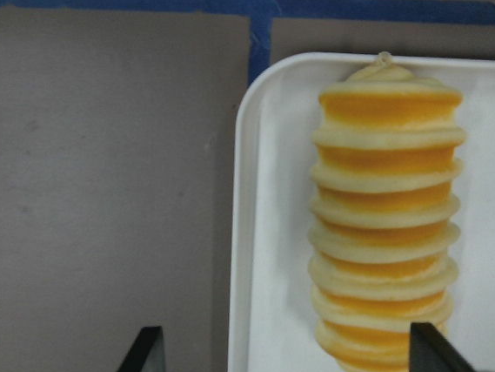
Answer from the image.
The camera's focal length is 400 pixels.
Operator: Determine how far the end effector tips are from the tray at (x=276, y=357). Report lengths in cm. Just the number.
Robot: 8.7
